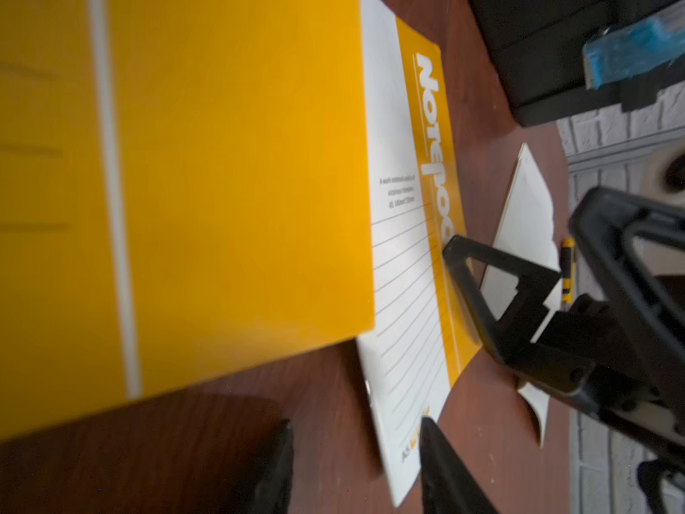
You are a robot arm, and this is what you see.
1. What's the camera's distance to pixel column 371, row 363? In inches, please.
about 4.8 inches
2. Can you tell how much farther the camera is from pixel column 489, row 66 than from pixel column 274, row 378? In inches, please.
about 6.9 inches
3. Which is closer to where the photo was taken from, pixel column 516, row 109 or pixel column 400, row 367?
pixel column 400, row 367
